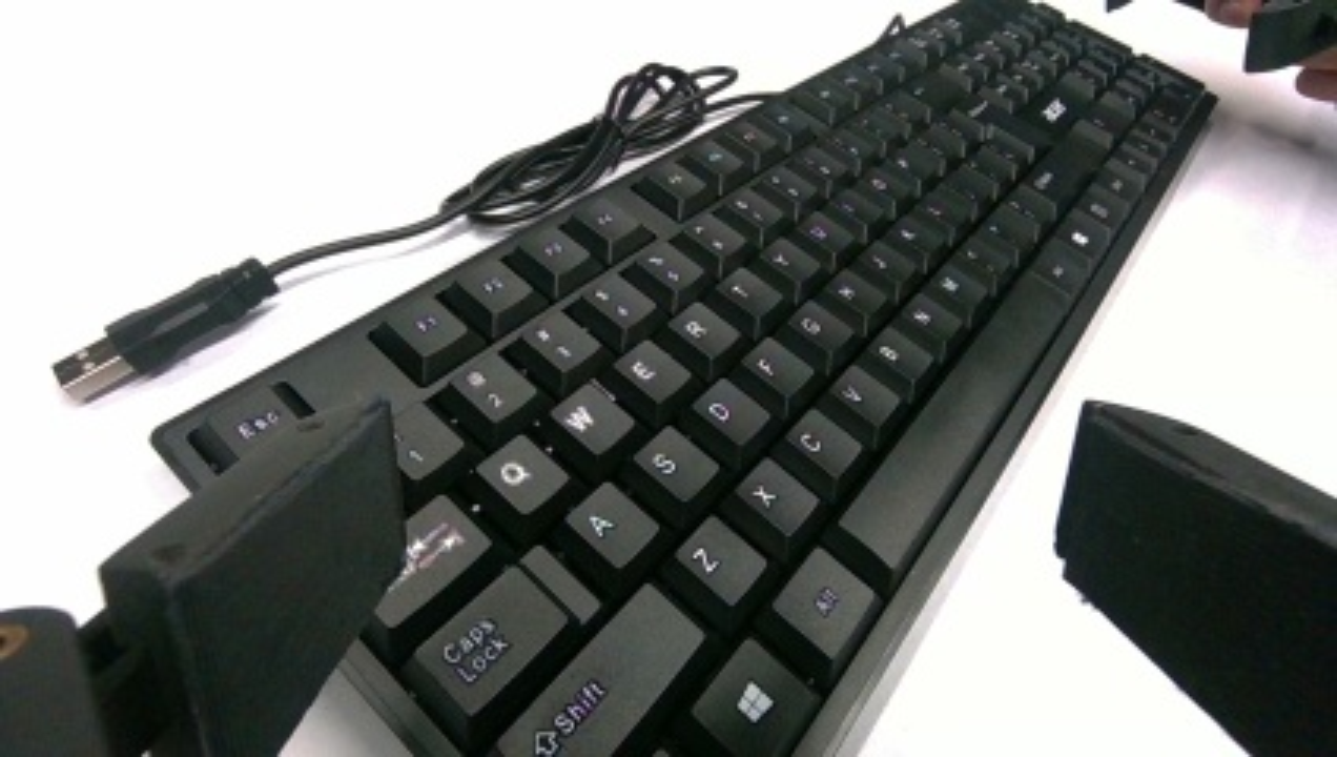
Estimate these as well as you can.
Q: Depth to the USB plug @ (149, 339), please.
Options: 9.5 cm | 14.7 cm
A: 14.7 cm
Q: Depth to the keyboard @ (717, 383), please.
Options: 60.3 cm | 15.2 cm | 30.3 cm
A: 15.2 cm
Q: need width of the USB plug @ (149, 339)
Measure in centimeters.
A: 1.2 cm
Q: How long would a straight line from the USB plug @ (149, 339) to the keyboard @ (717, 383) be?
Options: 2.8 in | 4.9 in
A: 4.9 in
